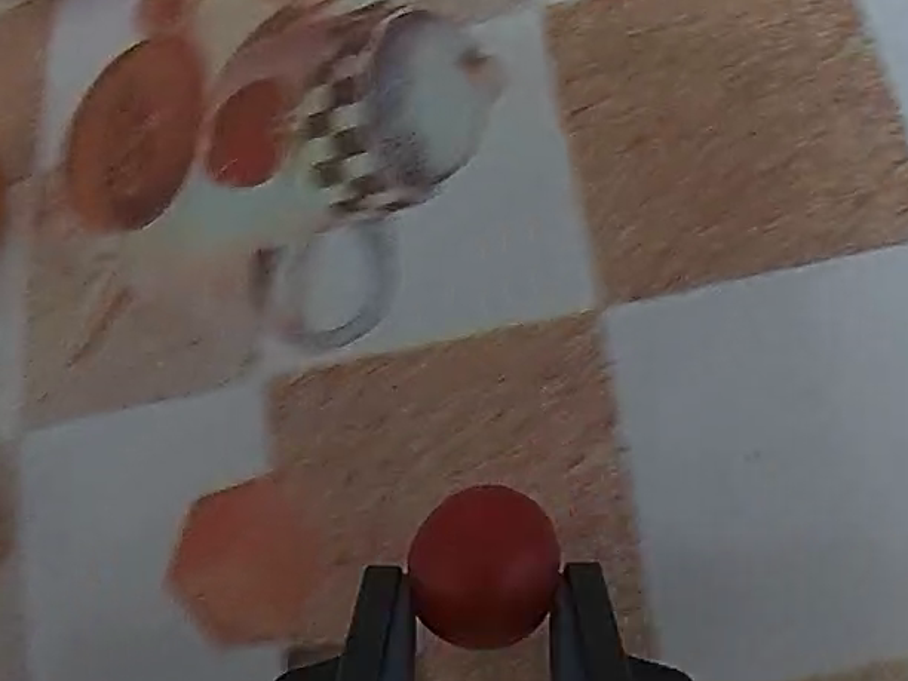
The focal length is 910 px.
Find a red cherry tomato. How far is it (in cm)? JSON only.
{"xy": [482, 564], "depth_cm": 11.3}
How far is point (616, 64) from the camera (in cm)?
16.6
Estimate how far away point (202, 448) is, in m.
0.17
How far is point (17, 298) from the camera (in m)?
0.19
